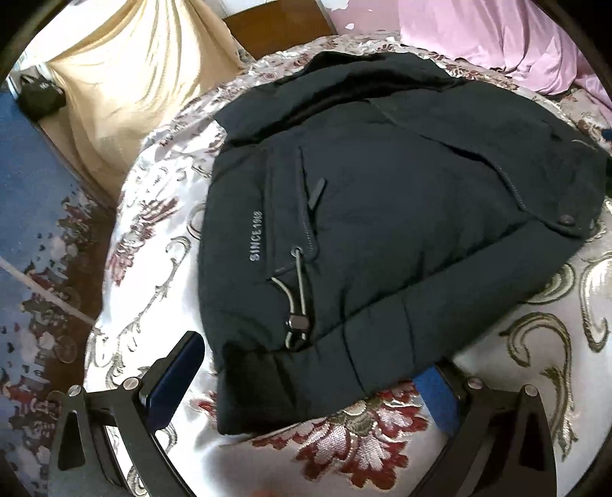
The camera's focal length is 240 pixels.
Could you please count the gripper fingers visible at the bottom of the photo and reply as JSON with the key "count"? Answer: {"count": 2}
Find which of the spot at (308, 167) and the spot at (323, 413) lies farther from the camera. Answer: the spot at (308, 167)
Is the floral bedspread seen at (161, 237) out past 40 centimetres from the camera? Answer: nope
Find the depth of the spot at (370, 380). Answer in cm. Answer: 8.7 centimetres
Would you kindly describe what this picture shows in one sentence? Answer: A dark, padded jacket lies folded on a shiny, pale cover patterned with flowers and scrolls.
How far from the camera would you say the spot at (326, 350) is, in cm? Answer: 10.3 centimetres
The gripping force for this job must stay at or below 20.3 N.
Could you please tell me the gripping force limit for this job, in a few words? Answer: At most 20.3 N
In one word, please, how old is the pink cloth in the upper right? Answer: Unknown
